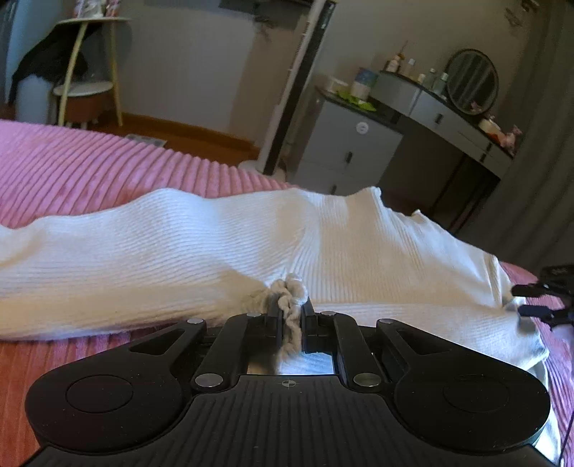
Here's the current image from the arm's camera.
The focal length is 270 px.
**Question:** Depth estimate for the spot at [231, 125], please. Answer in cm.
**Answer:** 151.9 cm

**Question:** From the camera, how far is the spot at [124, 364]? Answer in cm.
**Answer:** 6.0 cm

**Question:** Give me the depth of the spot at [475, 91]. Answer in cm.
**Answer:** 125.6 cm

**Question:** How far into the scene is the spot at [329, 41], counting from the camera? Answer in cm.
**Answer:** 115.7 cm

